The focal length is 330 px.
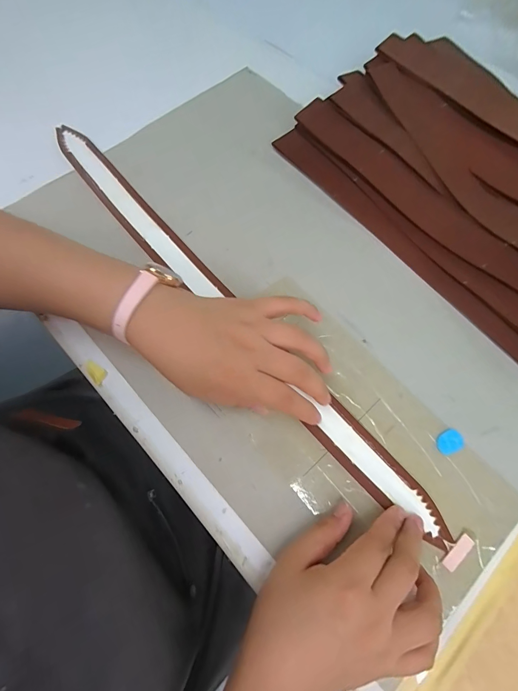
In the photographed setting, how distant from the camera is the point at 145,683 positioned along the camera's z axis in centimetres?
18.6

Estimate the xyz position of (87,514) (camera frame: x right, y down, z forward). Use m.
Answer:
(-0.118, 0.117, 0.231)

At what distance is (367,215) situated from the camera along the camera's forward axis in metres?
0.352

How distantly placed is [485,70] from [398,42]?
11.7 centimetres

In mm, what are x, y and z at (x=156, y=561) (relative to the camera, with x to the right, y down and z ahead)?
(-83, 175, 271)

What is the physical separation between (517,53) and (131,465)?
0.638 metres

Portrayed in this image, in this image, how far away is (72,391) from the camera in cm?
40.2

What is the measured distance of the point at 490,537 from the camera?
0.854ft

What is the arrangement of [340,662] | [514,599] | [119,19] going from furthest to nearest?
[119,19]
[514,599]
[340,662]

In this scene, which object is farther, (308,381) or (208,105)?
(208,105)

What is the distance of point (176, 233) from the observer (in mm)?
352

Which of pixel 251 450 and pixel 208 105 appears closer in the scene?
pixel 251 450

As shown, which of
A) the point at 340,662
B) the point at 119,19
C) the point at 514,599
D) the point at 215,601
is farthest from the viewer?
the point at 119,19

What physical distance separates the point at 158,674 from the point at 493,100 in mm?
623

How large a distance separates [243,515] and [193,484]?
4.7cm

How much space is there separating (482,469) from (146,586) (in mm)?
277

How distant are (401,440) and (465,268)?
18.0cm

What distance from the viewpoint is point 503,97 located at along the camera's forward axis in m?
0.402

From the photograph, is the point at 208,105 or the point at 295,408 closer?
the point at 295,408

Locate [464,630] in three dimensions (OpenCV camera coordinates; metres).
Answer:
(0.148, 0.206, 0.241)

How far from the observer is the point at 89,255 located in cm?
25.6

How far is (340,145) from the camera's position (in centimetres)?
35.6

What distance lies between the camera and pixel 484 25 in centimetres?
47.0
